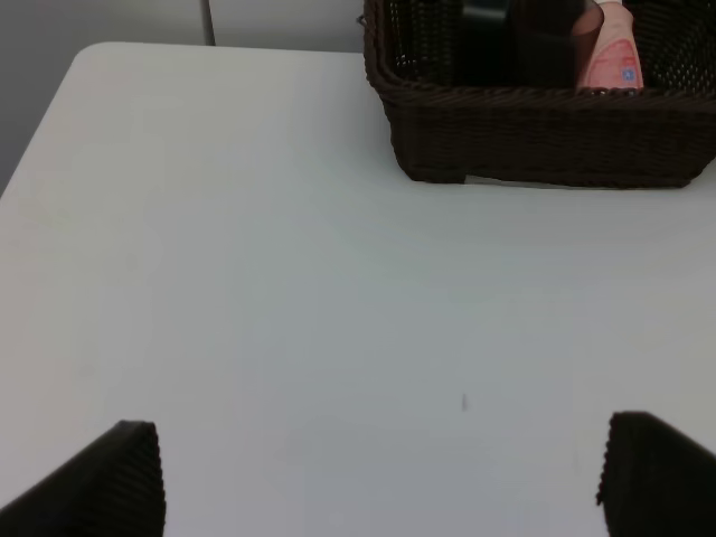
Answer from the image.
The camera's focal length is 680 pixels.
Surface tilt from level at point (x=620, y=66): 15°
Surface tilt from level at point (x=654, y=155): 80°
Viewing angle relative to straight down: 40°
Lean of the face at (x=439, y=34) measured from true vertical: 40°
